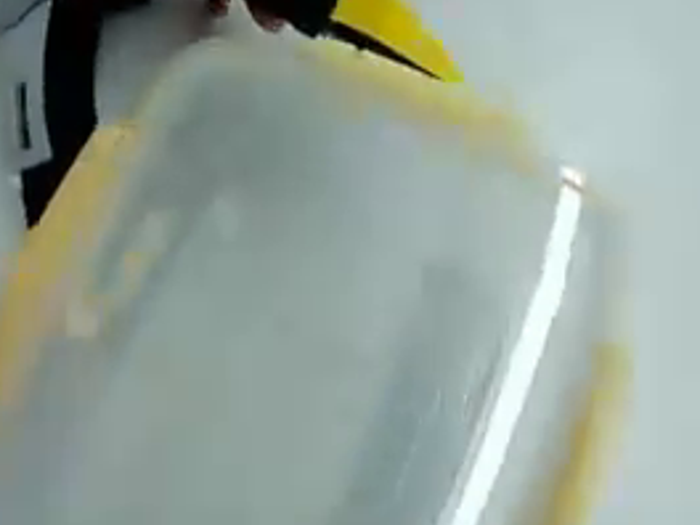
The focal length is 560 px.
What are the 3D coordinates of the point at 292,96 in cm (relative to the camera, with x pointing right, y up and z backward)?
(-2.3, 7.2, -23.6)

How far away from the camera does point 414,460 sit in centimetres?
18.9

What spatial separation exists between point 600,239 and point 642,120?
84mm

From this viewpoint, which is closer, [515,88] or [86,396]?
[86,396]

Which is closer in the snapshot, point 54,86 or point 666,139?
point 54,86

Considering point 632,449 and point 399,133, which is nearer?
point 632,449

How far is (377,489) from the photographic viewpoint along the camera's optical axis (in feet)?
0.60

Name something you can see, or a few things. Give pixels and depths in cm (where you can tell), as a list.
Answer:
- white worktop [688, 3]
- lid [343, 375]: 19.6 cm
- storage box [279, 454]: 18.3 cm

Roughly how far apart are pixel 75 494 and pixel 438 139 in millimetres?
202

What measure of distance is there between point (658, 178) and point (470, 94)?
10.4 cm

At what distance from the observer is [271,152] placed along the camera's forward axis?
0.23m

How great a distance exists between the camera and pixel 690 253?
0.24 metres

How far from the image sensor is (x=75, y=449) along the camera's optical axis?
174mm

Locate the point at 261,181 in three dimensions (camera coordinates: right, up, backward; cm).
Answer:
(-3.5, 3.2, -21.9)

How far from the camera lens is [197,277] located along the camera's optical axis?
0.20 metres

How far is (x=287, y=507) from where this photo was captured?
0.18 m

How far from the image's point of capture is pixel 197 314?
0.20m

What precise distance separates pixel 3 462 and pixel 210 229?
12.0 centimetres
